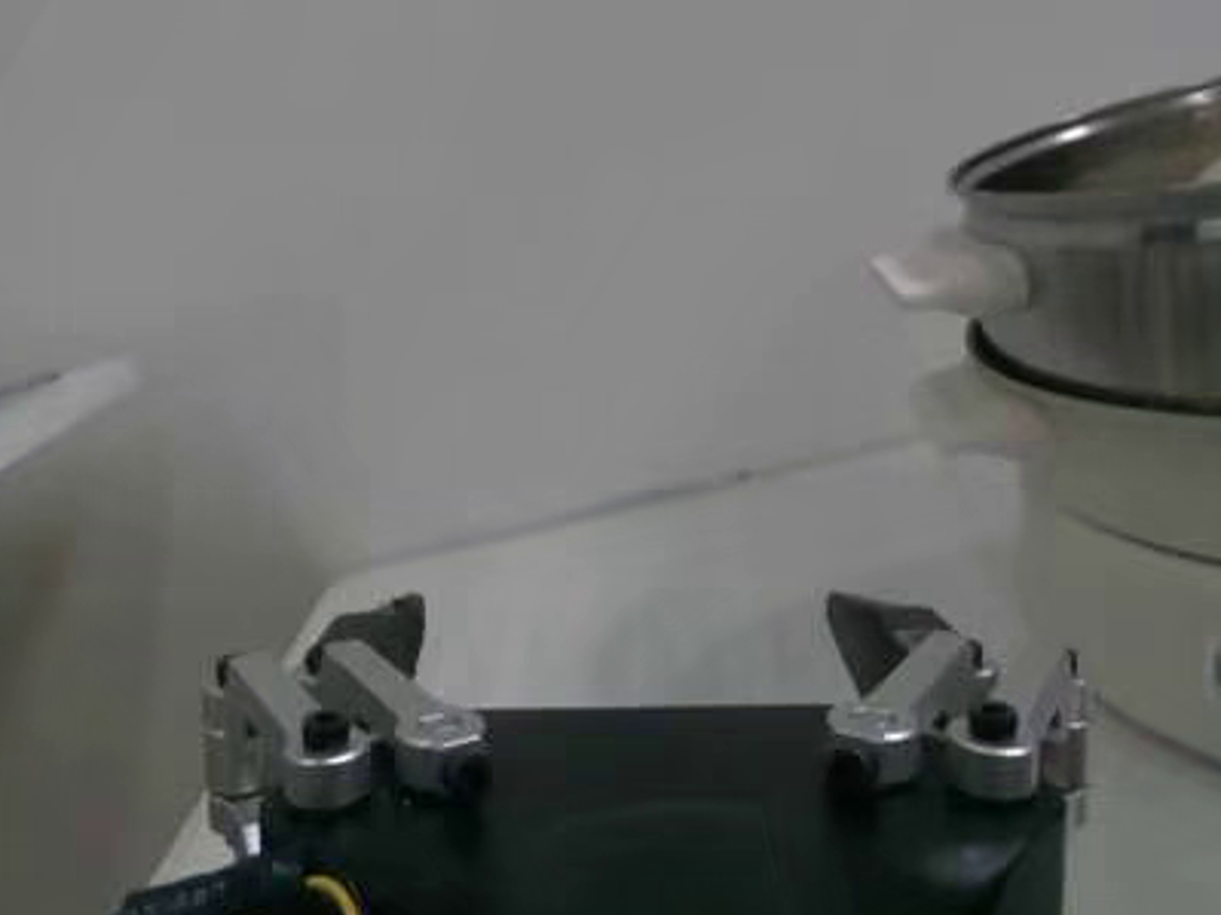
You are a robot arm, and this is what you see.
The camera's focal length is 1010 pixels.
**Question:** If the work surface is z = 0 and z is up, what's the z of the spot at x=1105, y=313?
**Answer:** Its height is 7.0 inches.

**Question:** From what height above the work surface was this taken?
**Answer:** It's 11.1 inches up.

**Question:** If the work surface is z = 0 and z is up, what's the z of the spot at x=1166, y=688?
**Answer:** Its height is 1.4 inches.

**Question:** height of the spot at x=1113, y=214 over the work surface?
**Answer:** It's 8.3 inches up.

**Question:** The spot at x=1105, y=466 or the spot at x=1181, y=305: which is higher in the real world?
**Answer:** The spot at x=1181, y=305 is higher.

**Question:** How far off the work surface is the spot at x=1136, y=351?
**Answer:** Its height is 6.5 inches.

